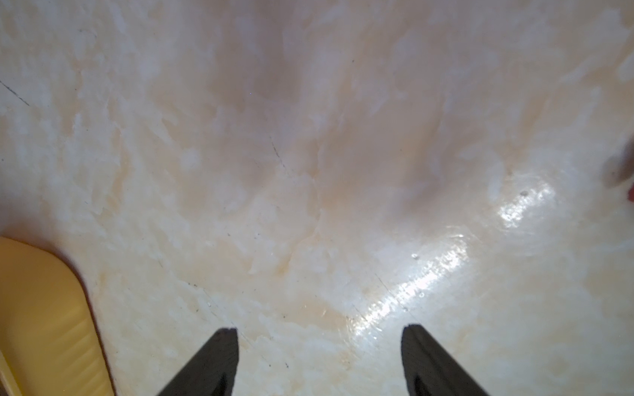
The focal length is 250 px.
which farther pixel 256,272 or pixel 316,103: pixel 256,272
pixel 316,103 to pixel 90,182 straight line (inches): 7
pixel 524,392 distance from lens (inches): 5
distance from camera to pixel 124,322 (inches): 9
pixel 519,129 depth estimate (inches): 4
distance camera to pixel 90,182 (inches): 7
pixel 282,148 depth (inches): 5
